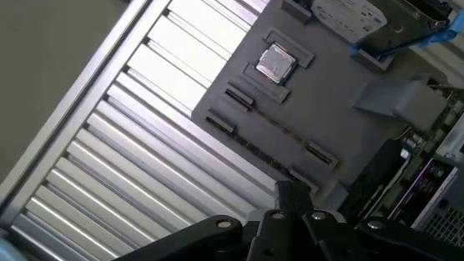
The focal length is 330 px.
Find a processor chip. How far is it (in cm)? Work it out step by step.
Position in the image: (277, 63)
Endpoints: (262, 53), (288, 72)
Size in pixels = √((288 - 262)² + (72 - 53)²) = 32 px
True size ≈ 3.5 cm
Distance from the camera = focal length × true size / size in pixels = 330 × 3.5 / 32 = 36.1 cm
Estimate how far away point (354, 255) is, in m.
0.083
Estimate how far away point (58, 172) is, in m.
0.373
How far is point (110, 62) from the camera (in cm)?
37.4
